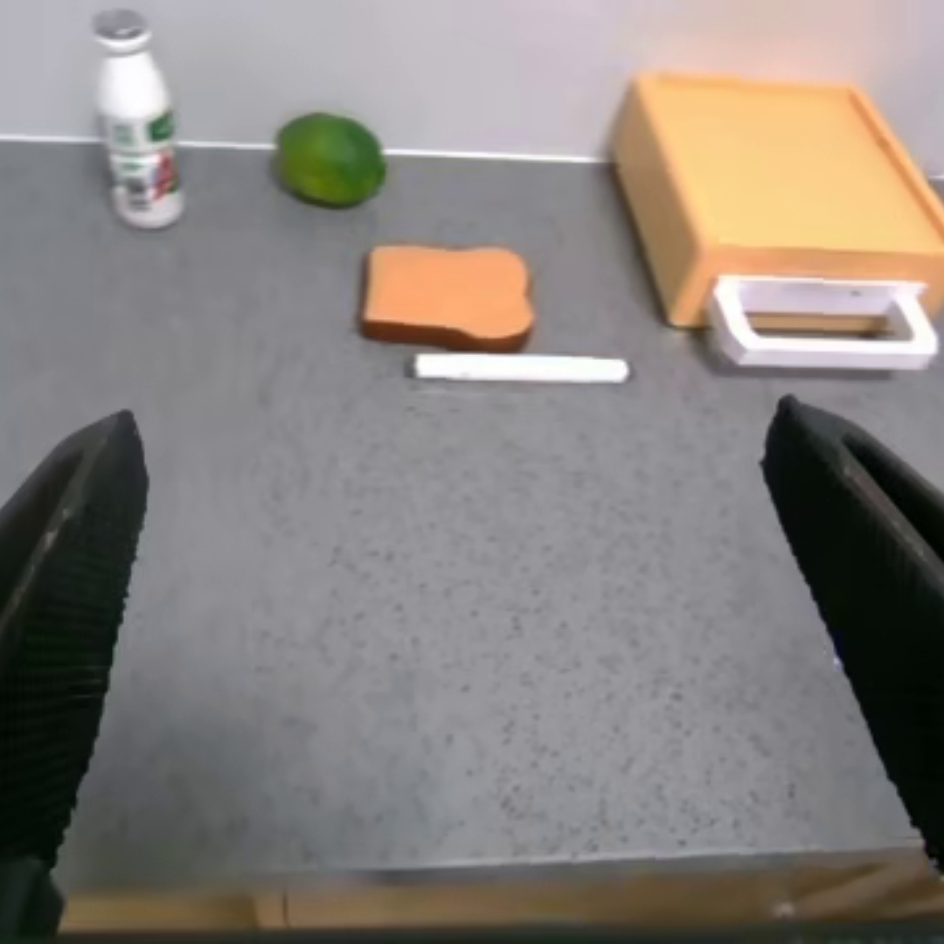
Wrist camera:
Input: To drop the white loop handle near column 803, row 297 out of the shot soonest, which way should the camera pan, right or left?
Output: left
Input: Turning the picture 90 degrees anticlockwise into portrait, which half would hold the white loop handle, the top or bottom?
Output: top
